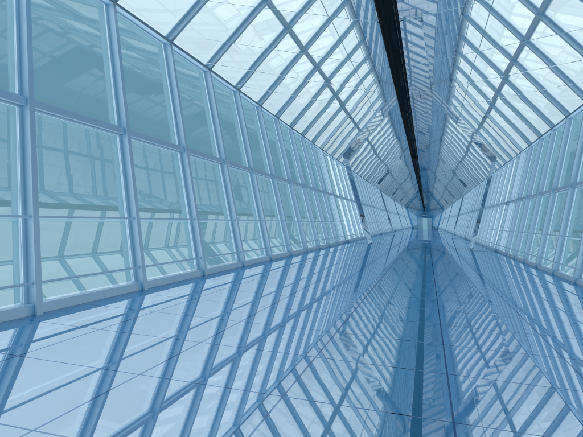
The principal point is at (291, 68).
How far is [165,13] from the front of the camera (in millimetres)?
8221

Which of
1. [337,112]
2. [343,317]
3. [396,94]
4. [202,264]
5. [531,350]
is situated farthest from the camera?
[337,112]

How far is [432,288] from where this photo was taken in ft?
27.3

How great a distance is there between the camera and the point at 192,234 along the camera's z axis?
8.76m

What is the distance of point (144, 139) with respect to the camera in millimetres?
8037

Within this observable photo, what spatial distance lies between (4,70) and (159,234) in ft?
90.9

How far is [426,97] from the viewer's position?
1024cm

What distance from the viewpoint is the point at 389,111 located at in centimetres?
1171

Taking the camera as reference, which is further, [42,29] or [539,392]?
[42,29]

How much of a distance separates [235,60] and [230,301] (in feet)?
17.3

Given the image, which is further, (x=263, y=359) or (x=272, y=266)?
(x=272, y=266)

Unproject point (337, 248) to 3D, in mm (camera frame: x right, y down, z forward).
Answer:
(1717, 6768, 18056)

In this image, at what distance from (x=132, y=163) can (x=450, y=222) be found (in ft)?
187

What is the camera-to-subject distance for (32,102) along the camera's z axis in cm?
569

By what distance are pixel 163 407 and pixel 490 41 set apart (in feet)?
21.3

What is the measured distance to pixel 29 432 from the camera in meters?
2.36

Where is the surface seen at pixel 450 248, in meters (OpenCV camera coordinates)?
(7.36, 8.39, 22.39)

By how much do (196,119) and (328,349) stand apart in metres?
34.1

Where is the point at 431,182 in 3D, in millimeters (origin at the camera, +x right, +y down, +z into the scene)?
(9411, 7686, 32323)

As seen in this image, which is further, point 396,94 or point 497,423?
point 396,94

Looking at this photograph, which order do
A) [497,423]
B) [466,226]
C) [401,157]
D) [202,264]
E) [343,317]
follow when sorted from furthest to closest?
[466,226], [401,157], [202,264], [343,317], [497,423]

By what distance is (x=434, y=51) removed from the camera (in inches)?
296

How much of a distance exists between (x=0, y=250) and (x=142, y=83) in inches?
780
